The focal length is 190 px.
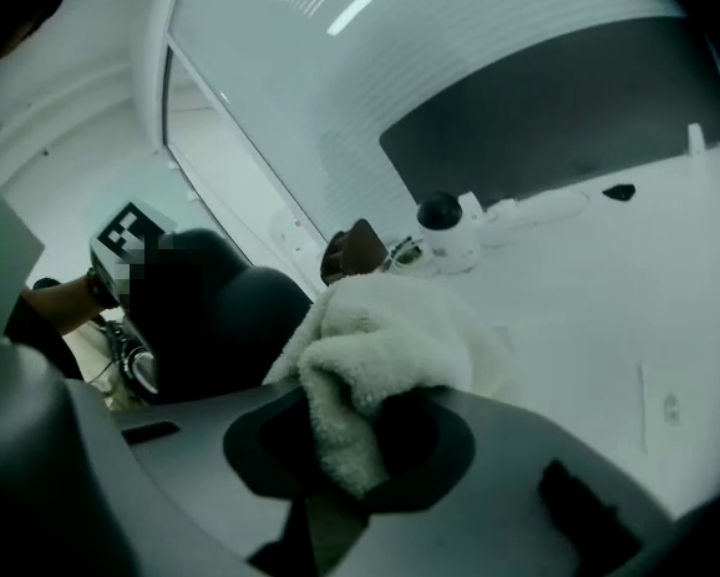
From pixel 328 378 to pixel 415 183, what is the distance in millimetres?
416

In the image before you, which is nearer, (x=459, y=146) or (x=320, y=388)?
(x=320, y=388)

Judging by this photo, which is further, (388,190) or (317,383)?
(388,190)

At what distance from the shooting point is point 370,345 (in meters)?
0.075

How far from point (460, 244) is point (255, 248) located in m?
1.822

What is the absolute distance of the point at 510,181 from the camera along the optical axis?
273mm

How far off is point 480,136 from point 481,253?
22.2 centimetres

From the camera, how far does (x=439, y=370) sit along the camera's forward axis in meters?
0.072

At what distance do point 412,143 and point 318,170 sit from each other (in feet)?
1.027

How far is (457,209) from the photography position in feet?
0.748

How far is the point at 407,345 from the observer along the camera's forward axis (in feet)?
0.248

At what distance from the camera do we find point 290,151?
1.625 ft

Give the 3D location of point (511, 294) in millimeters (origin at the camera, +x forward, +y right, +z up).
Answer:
(173, 163, -8)

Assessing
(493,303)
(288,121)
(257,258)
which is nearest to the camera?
(493,303)

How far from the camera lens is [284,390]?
0.226ft

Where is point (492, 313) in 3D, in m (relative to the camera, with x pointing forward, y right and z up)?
(0.173, 0.137, -0.027)

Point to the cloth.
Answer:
(380,342)

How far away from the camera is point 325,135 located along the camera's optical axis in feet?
1.377
